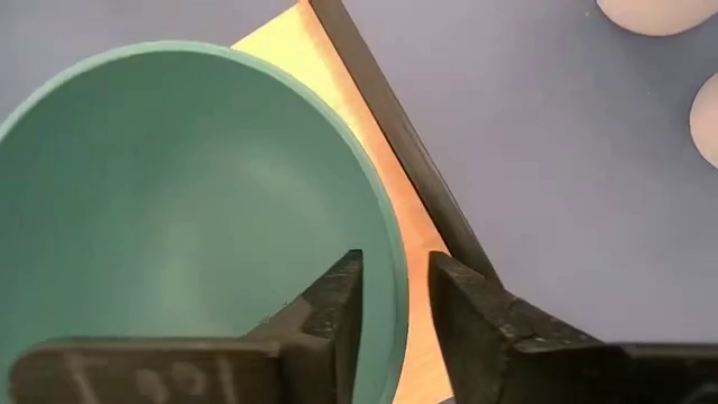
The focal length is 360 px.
Is the teal bowl near (168, 202) at less than 20 centimeters from the camera?
A. No
B. Yes
Answer: B
Estimate how far from the lens the light wooden shelf near (331, 79) is.
A. 20 centimeters
B. 12 centimeters
Answer: A
Pick the nearer of pixel (695, 141) and pixel (290, 249).
A. pixel (290, 249)
B. pixel (695, 141)
Answer: A
How far does the camera sit from pixel (101, 300)?
A. 7 centimeters
B. 14 centimeters
Answer: B
How far does pixel (662, 39) lie from the point of view of this shot?
A. 21 centimeters
B. 31 centimeters
C. 45 centimeters
D. 15 centimeters
Answer: B
Measured from the camera, is pixel (283, 170) farther than pixel (641, 81)?
A. Yes
B. No
Answer: B
